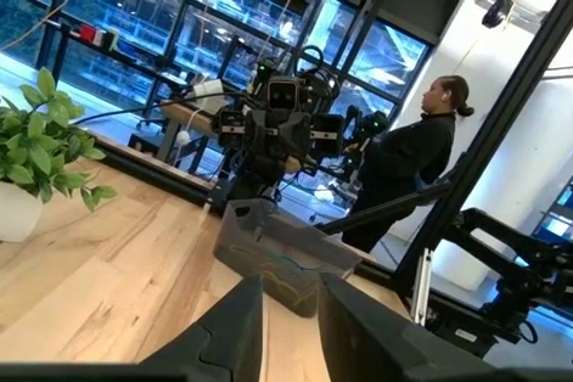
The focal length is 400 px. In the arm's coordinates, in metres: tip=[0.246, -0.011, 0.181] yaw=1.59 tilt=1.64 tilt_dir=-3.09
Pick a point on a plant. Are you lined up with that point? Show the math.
Plant: pixel (7, 144)
Going straight down, the gripper lands: below the picture
Error right in the picture ≈ -0.210 m
Error up in the picture ≈ 0.230 m
Picture right, in the arm's axes = (cos(yaw), sin(yaw)) = (cos(1.59), sin(1.59)) = (-0.019, 1.000)
Picture up, in the arm's axes = (-sin(yaw), cos(yaw)) = (-1.000, -0.019)
Move = error right · picture right + error up · picture up = -0.210 · (-0.019, 1.000) + 0.230 · (-1.000, -0.019) = (-0.226, -0.214) m
Target = tip + move = (0.246, -0.011) + (-0.226, -0.214) = (0.020, -0.225) m
Distance to move = √((-0.226)² + (-0.214)²) = 0.311 m
Lined up (within 0.02 m)? 0.311 ≥ 0.02, so no
